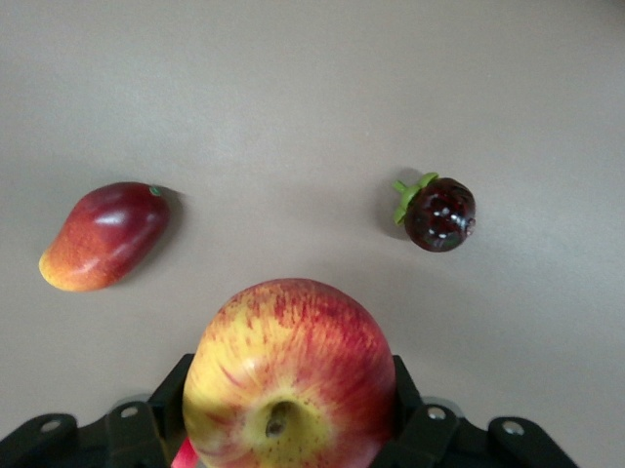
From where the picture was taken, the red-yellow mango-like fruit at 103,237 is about 293 mm away.
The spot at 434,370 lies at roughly 371 mm from the camera.
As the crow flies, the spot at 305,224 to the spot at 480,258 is 168 mm.
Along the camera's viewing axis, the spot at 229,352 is 111 mm out.
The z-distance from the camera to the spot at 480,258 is 354 mm.
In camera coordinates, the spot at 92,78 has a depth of 327 mm.
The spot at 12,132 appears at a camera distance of 333 mm.
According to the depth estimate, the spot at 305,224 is 348 mm from the camera.
